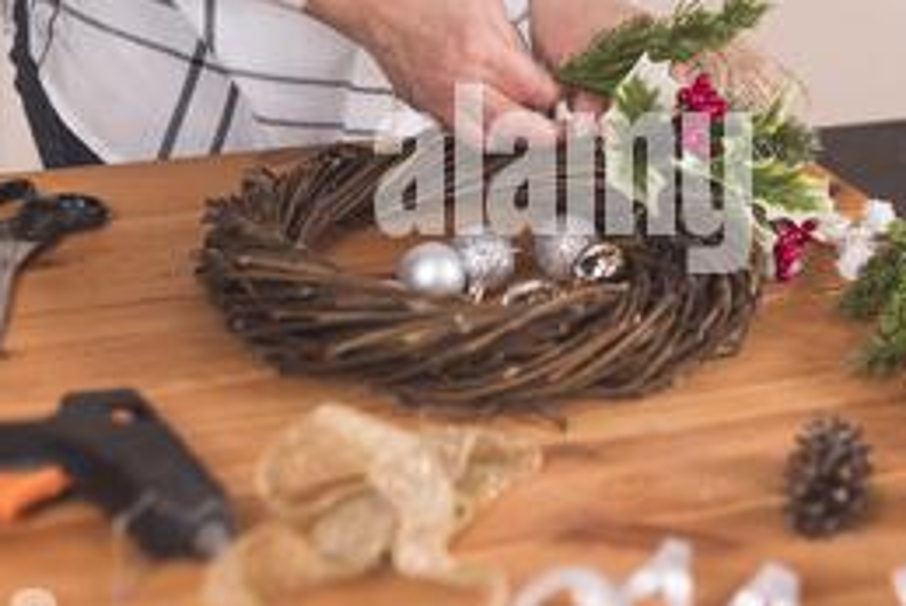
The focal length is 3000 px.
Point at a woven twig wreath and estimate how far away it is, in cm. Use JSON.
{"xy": [453, 334], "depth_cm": 160.8}
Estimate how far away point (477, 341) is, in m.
1.604
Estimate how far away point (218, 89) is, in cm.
212.0
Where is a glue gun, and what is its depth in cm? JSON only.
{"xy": [61, 467], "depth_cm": 150.7}
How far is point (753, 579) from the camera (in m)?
1.477
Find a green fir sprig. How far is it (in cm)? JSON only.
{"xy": [673, 33], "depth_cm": 177.4}
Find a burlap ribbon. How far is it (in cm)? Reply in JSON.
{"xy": [365, 530], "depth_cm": 148.3}
